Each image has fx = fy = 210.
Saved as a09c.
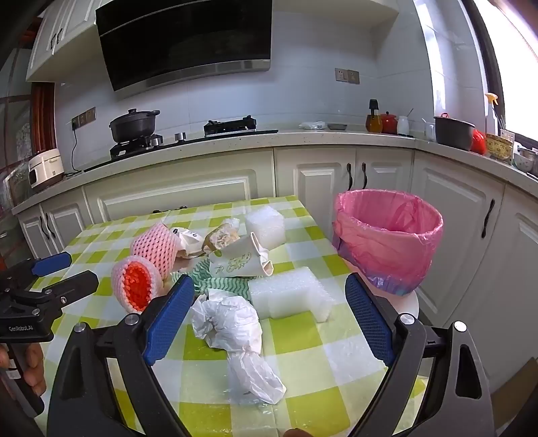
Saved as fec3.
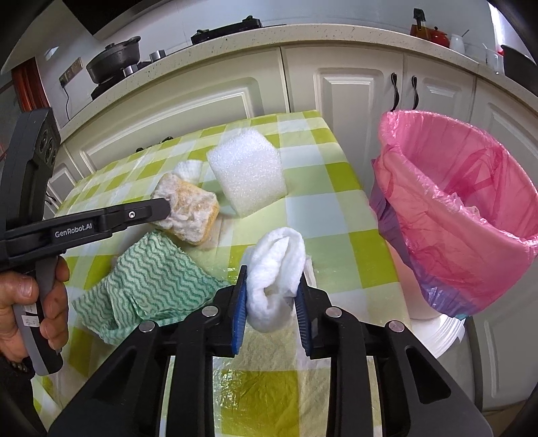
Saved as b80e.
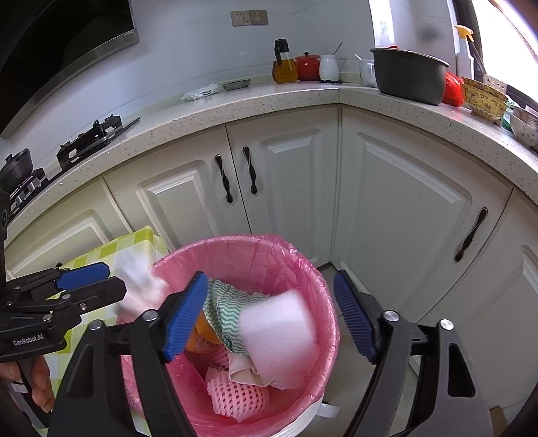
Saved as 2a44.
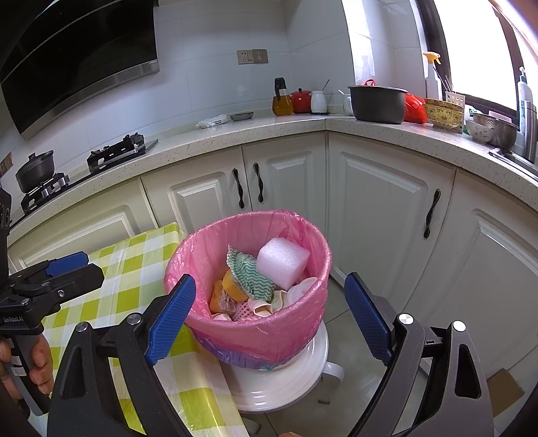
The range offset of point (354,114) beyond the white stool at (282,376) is 22.4 centimetres.
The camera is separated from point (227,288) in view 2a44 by 36.1 centimetres.
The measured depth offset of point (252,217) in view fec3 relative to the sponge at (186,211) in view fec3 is 4.2 centimetres.
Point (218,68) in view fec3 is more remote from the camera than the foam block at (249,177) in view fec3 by 15.2 centimetres.
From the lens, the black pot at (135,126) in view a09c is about 68.5 centimetres away.
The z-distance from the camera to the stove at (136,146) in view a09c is 73.2 centimetres.
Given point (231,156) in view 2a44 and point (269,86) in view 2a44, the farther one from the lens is point (269,86) in view 2a44.
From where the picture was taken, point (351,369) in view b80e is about 58.1 centimetres away.
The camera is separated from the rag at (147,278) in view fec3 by 15.2 centimetres.
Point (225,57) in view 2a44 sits 82.8 centimetres from the camera.
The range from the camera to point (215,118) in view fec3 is 43.7 centimetres.
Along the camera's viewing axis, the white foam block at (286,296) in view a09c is 23.2 centimetres out.
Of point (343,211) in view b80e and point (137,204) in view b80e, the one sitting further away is point (343,211) in view b80e.
